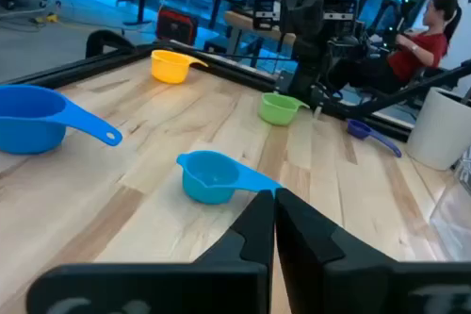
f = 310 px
1. tcp to the blue measuring cup at pixel (19,130) along the approach axis, how far
~18.5 centimetres
2. Is the blue measuring cup at pixel (19,130) on the left or right of the gripper as seen in the photo?
left
